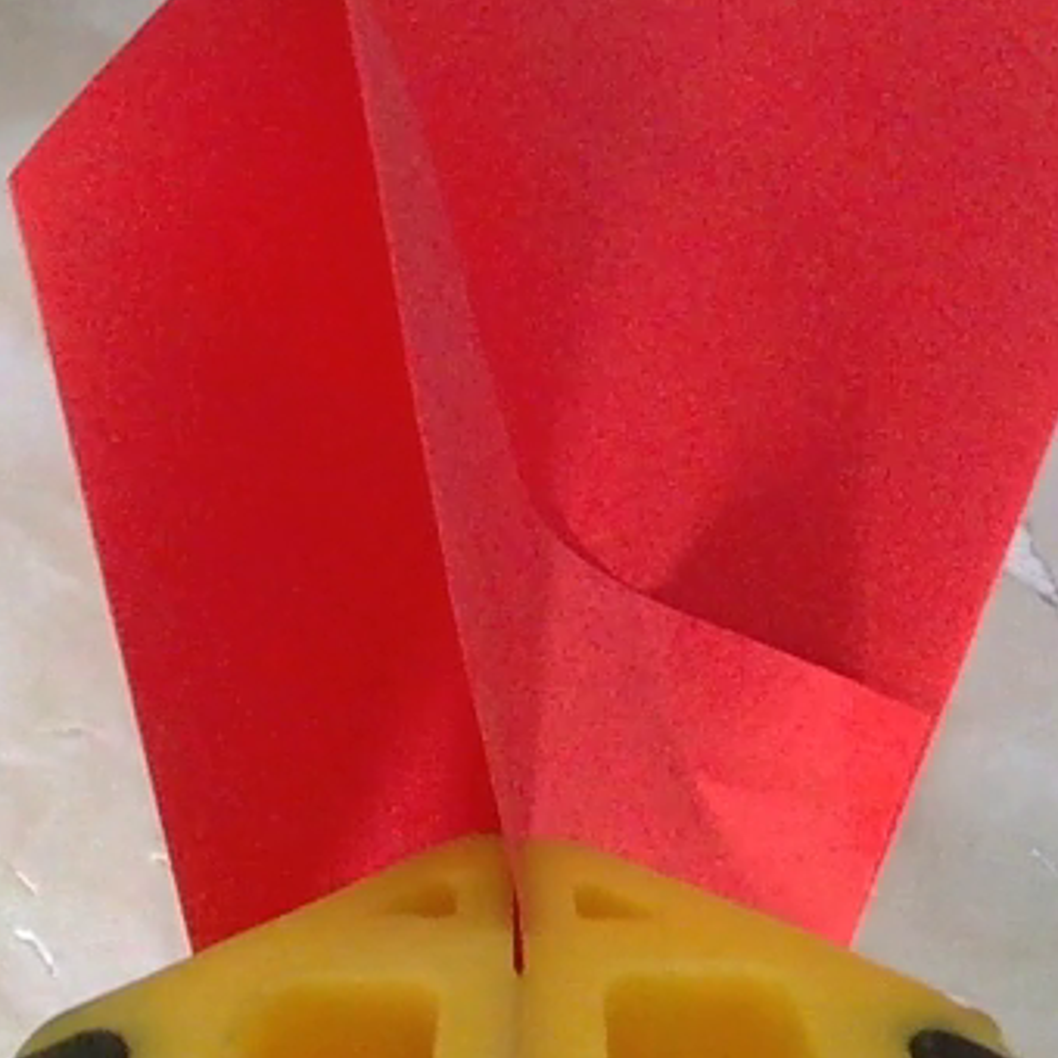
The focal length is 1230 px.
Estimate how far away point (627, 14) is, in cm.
13.8
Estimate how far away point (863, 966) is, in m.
0.071
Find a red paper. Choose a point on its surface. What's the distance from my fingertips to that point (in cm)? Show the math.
Where the fingertips would meet: at (512, 905), depth ≈ 9.3 cm
Red paper: at (577, 259), depth ≈ 12.9 cm
Forward = object depth − fingertip depth = 12.9 − 9.3 = 3.6 cm
Right of the fingertips ≈ 0.7 cm
Down from the fingertips ≈ -5.5 cm
Straight-line distance = √(forward² + right² + down²) = √(3.6² + 0.7² + (-5.5)²) = 6.6 cm
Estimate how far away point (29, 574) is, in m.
0.130
